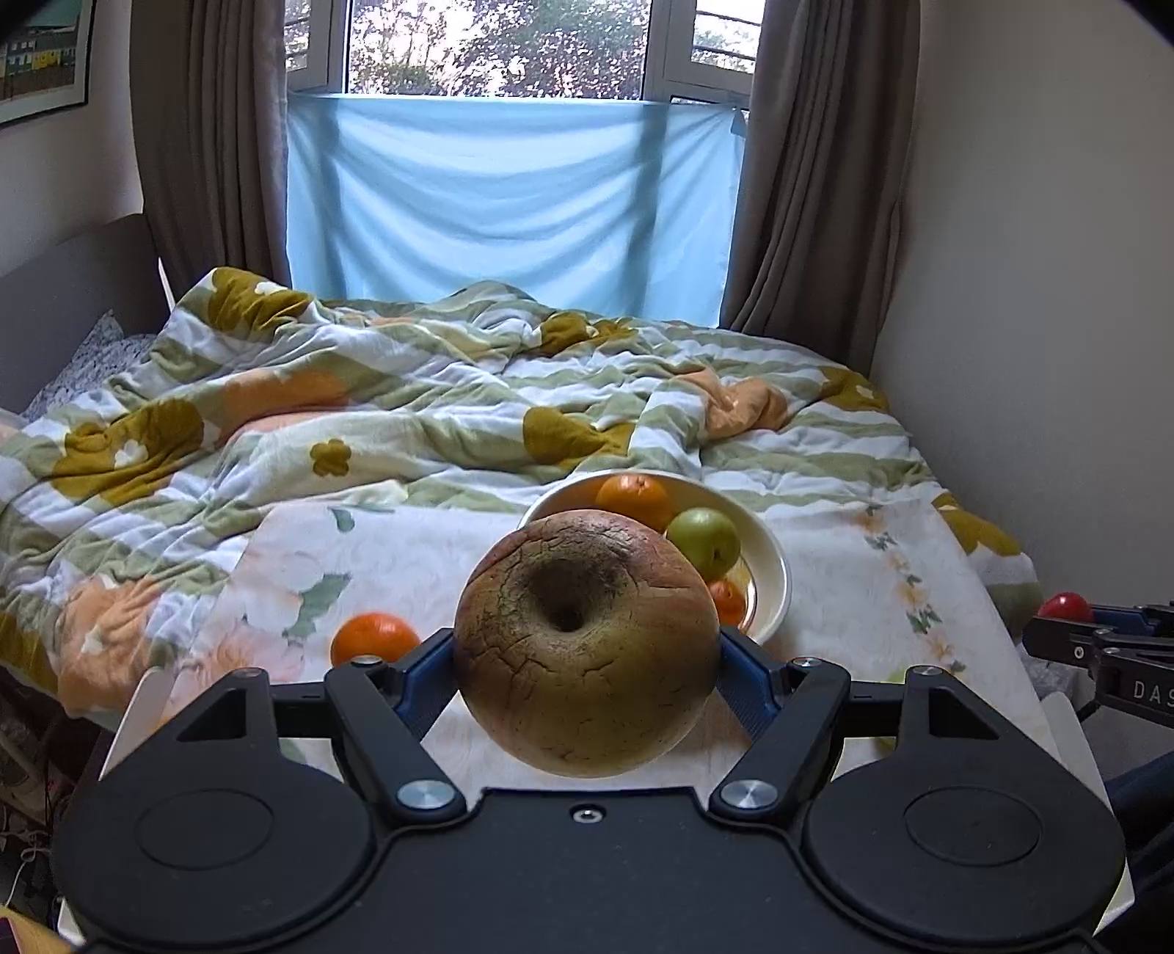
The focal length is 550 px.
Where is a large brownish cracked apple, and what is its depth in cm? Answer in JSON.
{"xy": [585, 643], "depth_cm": 11.5}
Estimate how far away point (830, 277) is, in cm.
130.1
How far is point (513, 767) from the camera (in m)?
0.28
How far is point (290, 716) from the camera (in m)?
0.09
